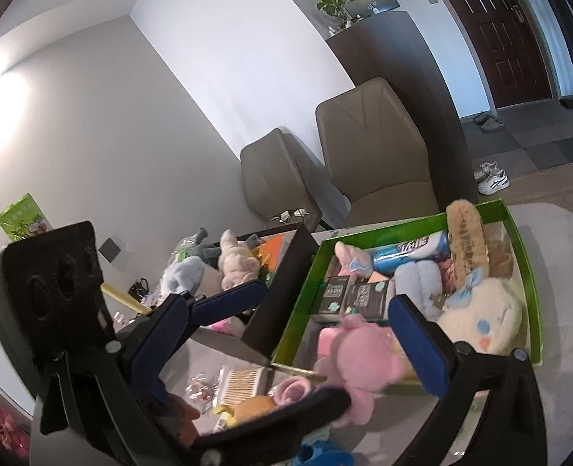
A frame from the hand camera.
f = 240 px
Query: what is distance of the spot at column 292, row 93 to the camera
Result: 102.3 centimetres.
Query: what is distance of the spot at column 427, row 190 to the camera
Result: 84.0 centimetres.
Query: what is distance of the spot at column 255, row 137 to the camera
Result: 130.0 centimetres.
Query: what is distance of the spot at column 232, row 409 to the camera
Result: 25.0 centimetres.
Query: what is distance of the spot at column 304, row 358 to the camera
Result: 27.6 centimetres.
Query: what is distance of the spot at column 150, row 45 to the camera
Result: 101.0 centimetres.
